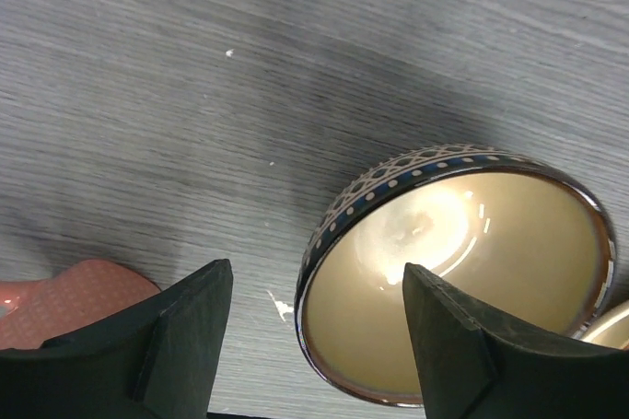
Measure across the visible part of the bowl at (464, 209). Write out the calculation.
Real size ≈ 10.2 cm
Edges: (297, 330), (595, 198)
Size in pixels = √((595 − 297)² + (330 − 198)²) = 326 px
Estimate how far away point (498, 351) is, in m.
0.072
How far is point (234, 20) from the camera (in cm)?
13.7
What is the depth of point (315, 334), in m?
0.144
